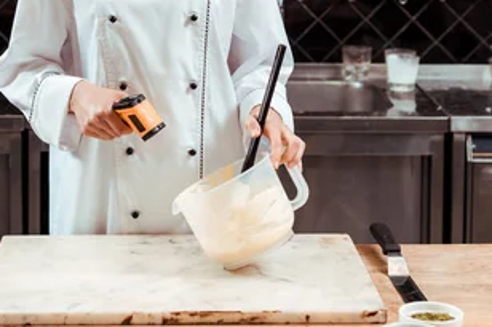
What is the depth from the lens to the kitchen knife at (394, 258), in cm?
185.1
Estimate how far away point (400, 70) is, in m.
3.428
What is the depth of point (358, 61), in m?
3.557
